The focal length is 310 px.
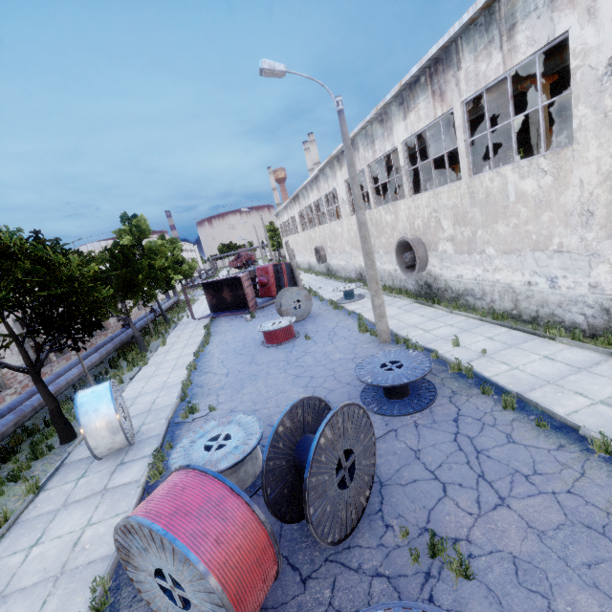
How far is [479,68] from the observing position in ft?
32.4

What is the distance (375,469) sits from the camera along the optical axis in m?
5.67

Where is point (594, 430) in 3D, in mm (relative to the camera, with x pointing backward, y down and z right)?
(-5789, 2361, 5454)

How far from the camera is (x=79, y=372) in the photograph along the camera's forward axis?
1490cm

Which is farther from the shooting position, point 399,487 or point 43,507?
point 43,507

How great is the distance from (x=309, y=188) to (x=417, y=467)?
30.2 meters

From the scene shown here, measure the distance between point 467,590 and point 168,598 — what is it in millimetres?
3810

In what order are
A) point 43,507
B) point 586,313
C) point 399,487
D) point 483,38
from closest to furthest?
point 399,487
point 43,507
point 586,313
point 483,38

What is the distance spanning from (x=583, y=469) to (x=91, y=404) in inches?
430

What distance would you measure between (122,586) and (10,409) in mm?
10705

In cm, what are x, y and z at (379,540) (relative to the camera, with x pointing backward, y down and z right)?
(-477, 366, 114)

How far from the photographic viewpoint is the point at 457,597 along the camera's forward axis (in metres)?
3.86

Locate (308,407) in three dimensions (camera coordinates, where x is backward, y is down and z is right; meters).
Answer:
(-5.59, 1.86, 0.04)

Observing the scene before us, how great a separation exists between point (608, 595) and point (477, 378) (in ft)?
16.8

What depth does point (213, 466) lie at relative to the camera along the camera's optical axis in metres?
6.05

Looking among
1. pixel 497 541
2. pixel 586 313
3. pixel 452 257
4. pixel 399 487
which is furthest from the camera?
pixel 452 257

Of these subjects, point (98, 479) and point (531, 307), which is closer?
point (98, 479)

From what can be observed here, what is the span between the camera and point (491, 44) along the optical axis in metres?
9.31

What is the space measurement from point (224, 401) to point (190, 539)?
7.45m

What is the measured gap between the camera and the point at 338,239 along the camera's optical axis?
27.4 m

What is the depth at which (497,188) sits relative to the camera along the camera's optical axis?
34.4ft

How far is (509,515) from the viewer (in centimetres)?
466

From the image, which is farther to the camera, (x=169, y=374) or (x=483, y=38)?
(x=169, y=374)
